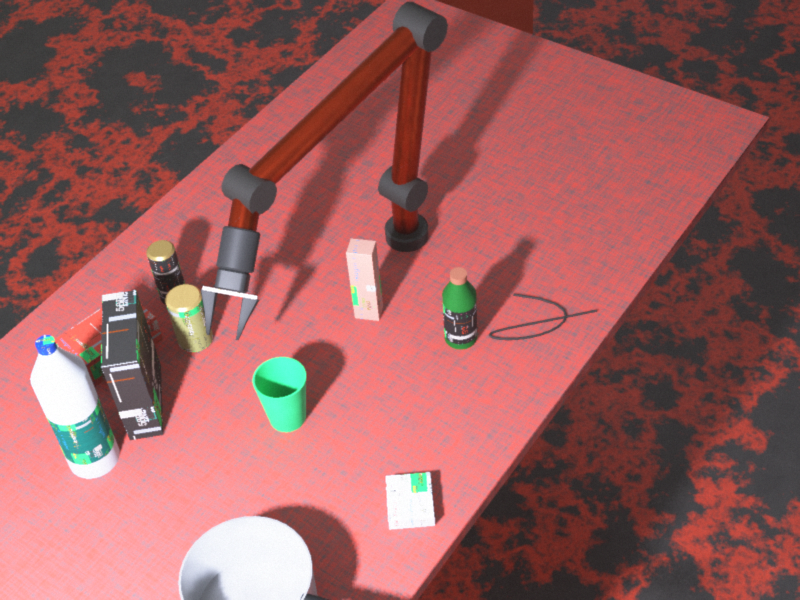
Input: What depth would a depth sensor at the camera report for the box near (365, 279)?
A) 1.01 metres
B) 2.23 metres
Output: B) 2.23 metres
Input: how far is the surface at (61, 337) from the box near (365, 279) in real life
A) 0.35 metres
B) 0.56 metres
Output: B) 0.56 metres
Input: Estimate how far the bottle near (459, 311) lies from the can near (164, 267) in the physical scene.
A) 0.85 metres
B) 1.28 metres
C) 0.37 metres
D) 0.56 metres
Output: D) 0.56 metres
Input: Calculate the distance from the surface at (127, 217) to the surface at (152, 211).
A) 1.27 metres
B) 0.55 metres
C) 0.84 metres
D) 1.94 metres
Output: A) 1.27 metres
